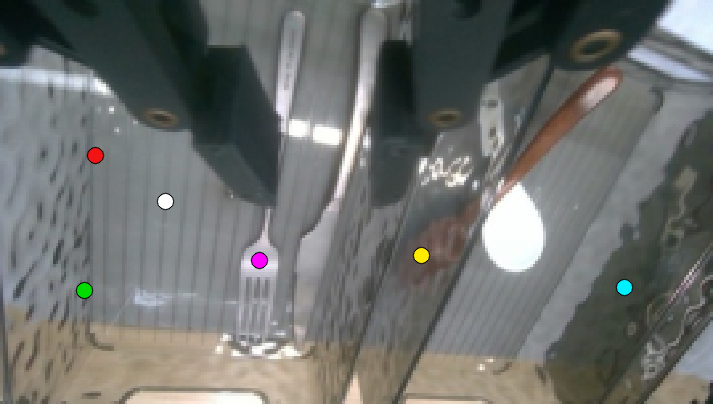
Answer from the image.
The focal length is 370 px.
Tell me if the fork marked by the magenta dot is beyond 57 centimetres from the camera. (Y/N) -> N.
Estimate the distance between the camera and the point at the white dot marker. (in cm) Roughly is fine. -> Roughly 21 centimetres.
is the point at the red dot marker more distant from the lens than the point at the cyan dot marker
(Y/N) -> N.
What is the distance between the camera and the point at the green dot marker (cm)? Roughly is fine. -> Roughly 21 centimetres.
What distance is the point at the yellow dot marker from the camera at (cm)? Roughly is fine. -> Roughly 21 centimetres.
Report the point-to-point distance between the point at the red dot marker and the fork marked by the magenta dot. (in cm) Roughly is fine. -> Roughly 11 centimetres.
